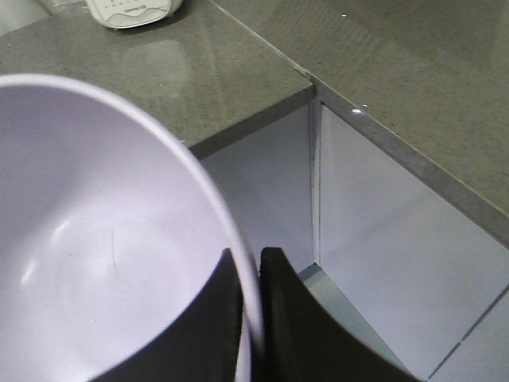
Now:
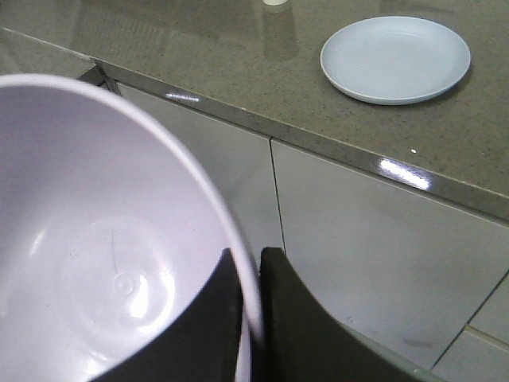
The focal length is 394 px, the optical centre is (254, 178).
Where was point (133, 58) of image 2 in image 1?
[359, 86]
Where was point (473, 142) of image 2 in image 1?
out of view
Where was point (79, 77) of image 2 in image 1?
[290, 95]
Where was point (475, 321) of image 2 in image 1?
out of view
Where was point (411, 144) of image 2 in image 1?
out of view
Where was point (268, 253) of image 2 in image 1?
on the gripper
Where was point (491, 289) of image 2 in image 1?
out of view
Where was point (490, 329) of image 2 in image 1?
out of view
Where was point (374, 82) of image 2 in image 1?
out of view
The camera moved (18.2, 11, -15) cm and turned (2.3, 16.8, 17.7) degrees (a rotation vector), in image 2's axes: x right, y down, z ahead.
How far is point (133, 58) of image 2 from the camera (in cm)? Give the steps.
Same point in image 1: (359, 86)
Lens distortion: small
With the camera's turn undone = (359, 86) rotated by (-2.3, -16.8, -17.7) degrees = (213, 95)
Disparity in x = 213 - 133 = 80 px
Pixels from centre = 213 - 254 = -41 px
Depth = (focal length × move right - pixels from centre × move ahead) / disparity = (394 × 18.2 - (-41) × (-15)) / 80 = (7170.8 - 615) / 80 = 6555.8 / 80 = 81.9 cm
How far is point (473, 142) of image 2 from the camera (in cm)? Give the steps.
Same point in image 1: out of view, so can't triangulate
Depth by eye ≈ 55.3 cm
